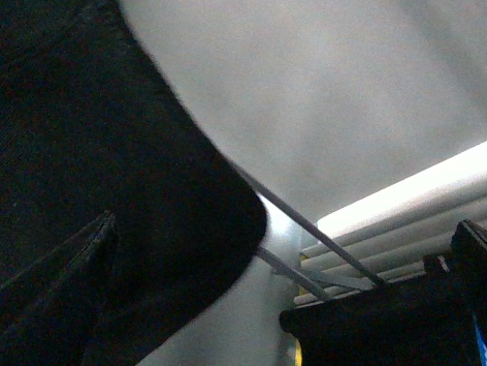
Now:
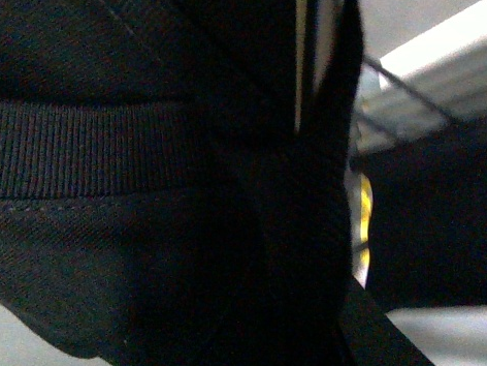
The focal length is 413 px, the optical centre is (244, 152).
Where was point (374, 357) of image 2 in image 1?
on the gripper
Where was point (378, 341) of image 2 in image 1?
on the gripper
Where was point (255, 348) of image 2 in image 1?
on the gripper
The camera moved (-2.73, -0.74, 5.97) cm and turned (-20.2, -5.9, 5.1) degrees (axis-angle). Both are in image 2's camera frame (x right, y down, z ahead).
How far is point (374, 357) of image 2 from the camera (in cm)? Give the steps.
Match in image 1: it moves with the camera, so can't triangulate
Depth by eye: about 6.2 cm
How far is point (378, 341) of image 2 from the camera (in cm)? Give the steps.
Match in image 1: it moves with the camera, so can't triangulate
Depth by eye: about 6.5 cm
